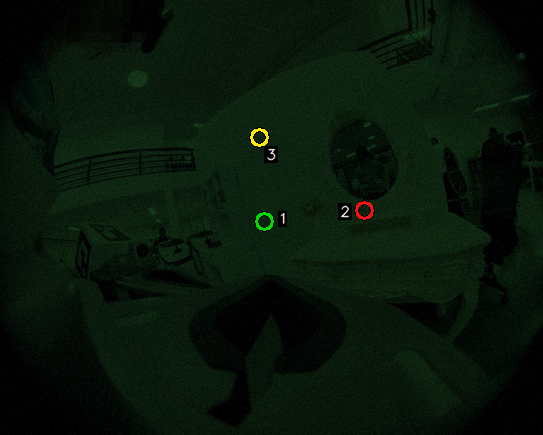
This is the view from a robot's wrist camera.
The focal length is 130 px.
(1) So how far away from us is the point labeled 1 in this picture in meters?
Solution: 1.443
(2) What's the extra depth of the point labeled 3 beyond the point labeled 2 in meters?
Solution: 0.566
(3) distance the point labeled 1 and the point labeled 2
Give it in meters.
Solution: 1.005
